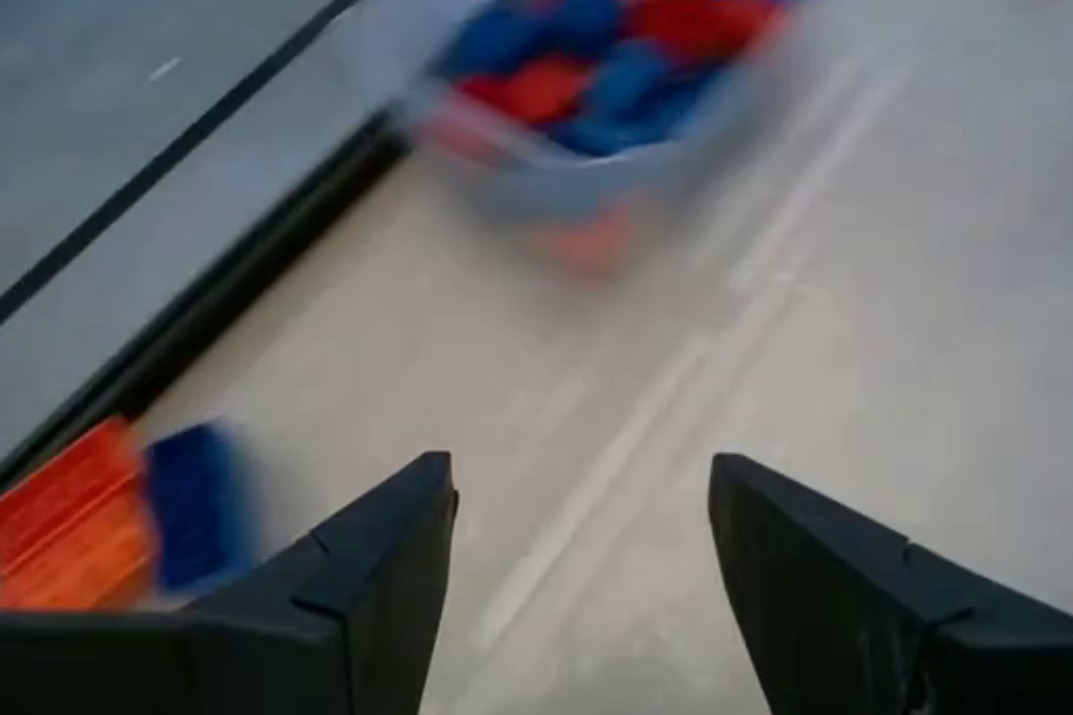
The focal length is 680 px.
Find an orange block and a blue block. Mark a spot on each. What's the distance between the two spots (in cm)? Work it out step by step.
Orange block: at (59, 538), depth ≈ 25.6 cm
Blue block: at (196, 499), depth ≈ 25.5 cm
Offset across the image ≈ 5.6 cm
Depth offset = 25.6 − 25.5 = 0.1 cm
Straight-line distance = √(offset across the image² + depth offset²) = √(5.6² + 0.1²) = 5.6 cm
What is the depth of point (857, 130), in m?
0.32
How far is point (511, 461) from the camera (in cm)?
27.1
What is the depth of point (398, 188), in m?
0.34
